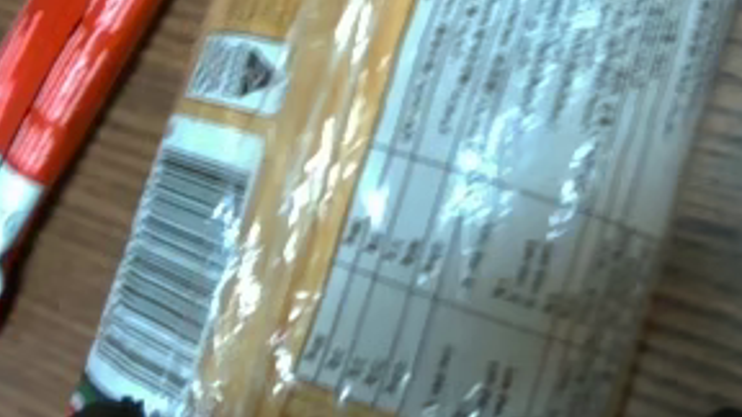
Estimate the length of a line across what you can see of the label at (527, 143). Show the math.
Physical span ≈ 4.1 cm
Edges: (386, 98), (673, 191)
Span in the image = √((673 − 386)² + (191 − 98)²) = 302 px
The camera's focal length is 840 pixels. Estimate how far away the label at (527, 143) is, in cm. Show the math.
Distance = focal length × physical span / span in the image = 840 × 4.1 / 302 = 11.4 cm
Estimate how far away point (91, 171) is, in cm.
16.7
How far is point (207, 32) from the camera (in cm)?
13.4
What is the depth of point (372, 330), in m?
0.11
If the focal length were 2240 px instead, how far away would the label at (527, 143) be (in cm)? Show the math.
Distance = focal length × physical span / span in the image = 2240 × 4.1 / 302 = 30.4 cm
